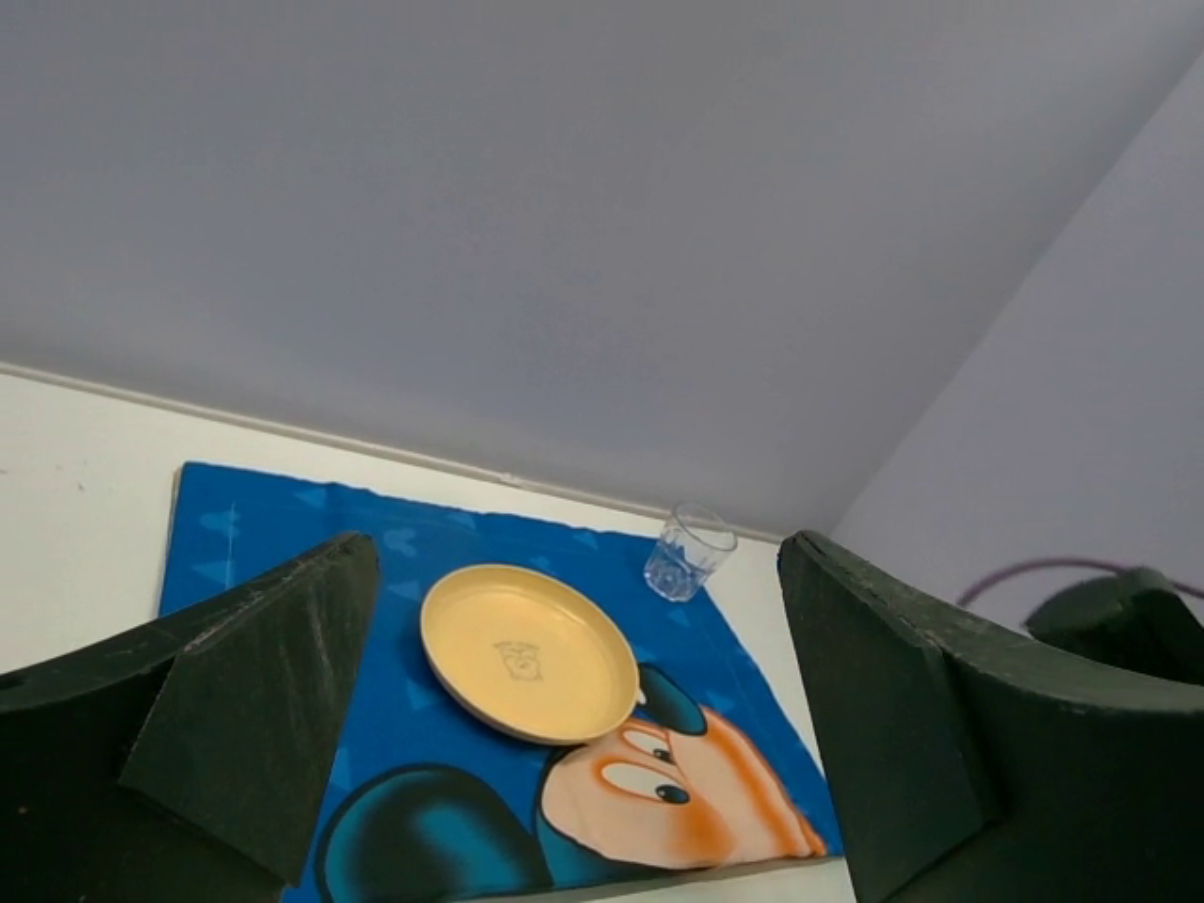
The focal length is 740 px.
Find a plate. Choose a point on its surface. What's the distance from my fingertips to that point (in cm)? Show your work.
Where the fingertips would meet: at (578, 542), depth ≈ 14.9 cm
Plate: at (520, 648), depth ≈ 64.8 cm
Forward = object depth − fingertip depth = 64.8 − 14.9 = 49.9 cm
Right of the fingertips ≈ -7.1 cm
Down from the fingertips ≈ 14.7 cm
Total distance = √(forward² + right² + down²) = √(49.9² + (-7.1)² + 14.7²) = 52.5 cm
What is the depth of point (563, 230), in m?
0.751
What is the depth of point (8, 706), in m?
0.065
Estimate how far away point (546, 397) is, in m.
0.866
